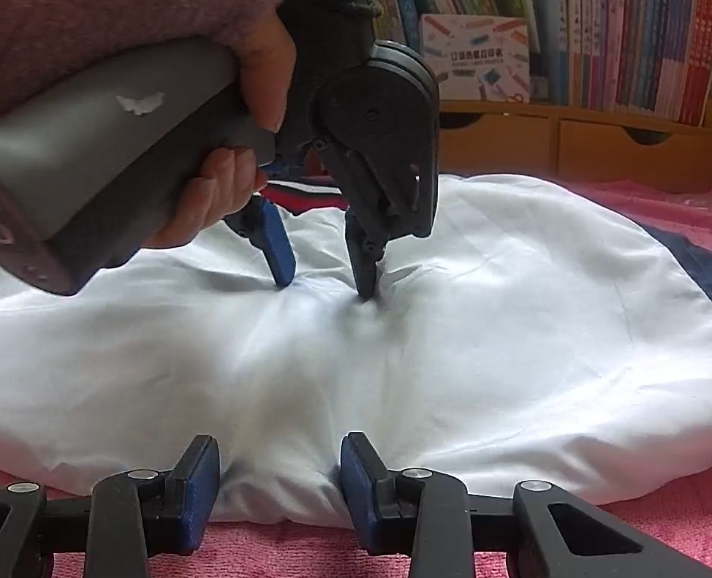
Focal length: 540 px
depth at point column 414, row 454 ... 148 millimeters
camera-to-point column 163, row 21 distance ... 116 millimeters
camera range to point column 174, row 99 ... 124 millimeters
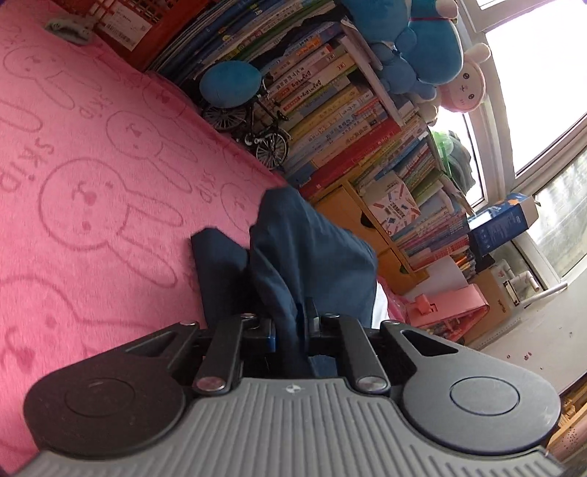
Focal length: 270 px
depth at point column 382, row 379 ... 61 millimeters
camera-to-point column 325, row 239 distance ... 183 millimeters
camera range to point column 64, row 212 ... 109 millimeters
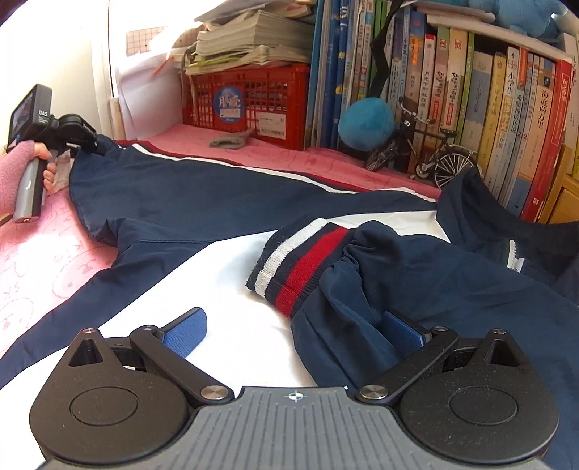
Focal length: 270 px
depth at point column 453, row 259 ... 153 millimeters
camera-to-point column 124, row 249 distance ... 163 millimeters
camera range to point column 439, row 90 ... 274 millimeters
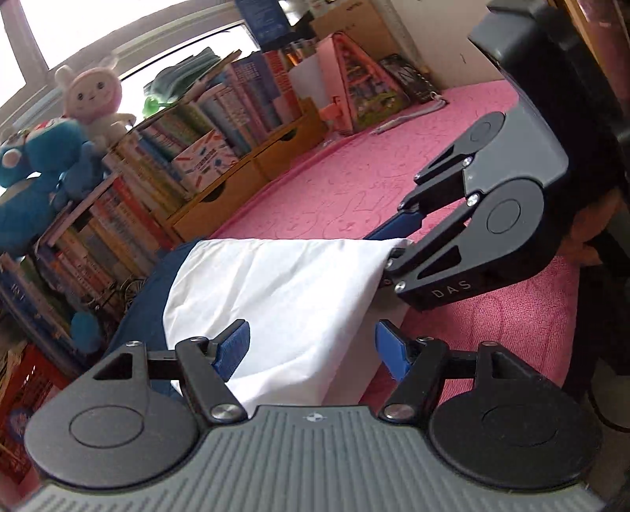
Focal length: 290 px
depth at point column 490, row 329 ... 145 millimeters
camera-to-point column 116, row 235 distance ... 494 millimeters
camera range to point column 435, row 235 ... 136 millimeters
